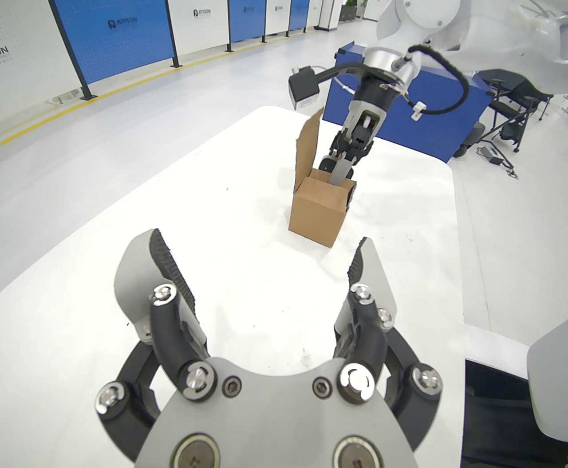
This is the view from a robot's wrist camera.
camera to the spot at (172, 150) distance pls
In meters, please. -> 1.698 meters
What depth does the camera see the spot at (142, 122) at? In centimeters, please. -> 195.3 centimeters
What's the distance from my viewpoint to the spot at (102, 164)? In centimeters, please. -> 152.5 centimeters
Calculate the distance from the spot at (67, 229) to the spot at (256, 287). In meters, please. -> 1.439 meters
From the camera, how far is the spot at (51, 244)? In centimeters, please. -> 107.9 centimeters
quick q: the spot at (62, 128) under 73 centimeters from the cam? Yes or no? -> No
